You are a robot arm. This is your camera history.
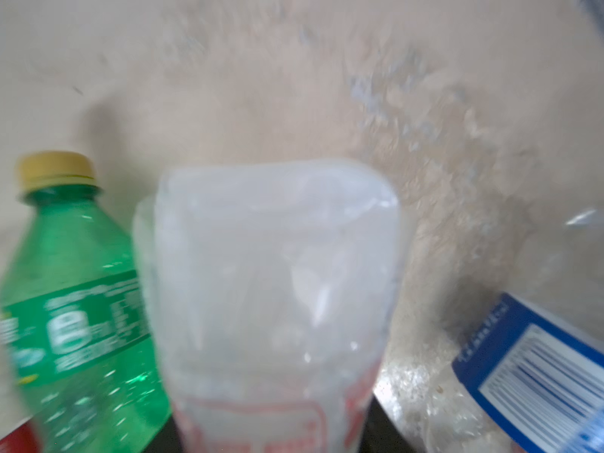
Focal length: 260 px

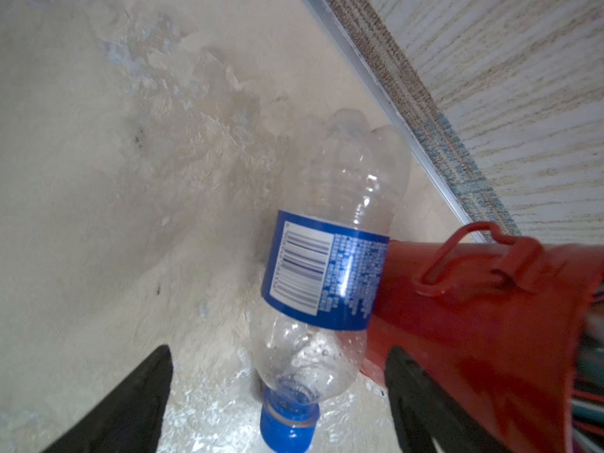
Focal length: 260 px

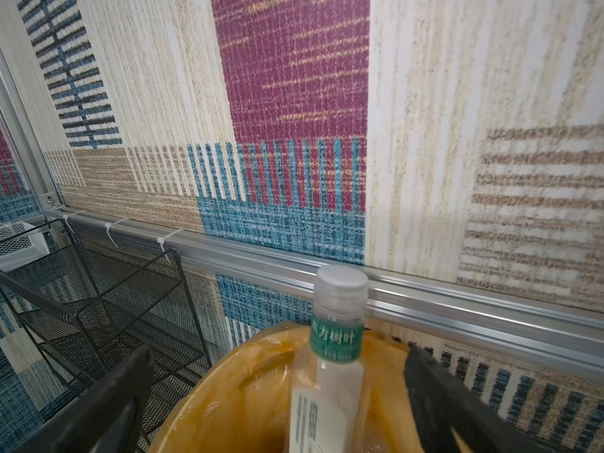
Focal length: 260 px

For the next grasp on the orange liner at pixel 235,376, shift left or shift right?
Left.
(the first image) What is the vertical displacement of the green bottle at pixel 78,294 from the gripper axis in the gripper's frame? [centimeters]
1.6 centimeters up.
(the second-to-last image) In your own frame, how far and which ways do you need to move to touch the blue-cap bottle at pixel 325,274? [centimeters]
2.0 centimeters right, 2.3 centimeters up, 2.2 centimeters forward.
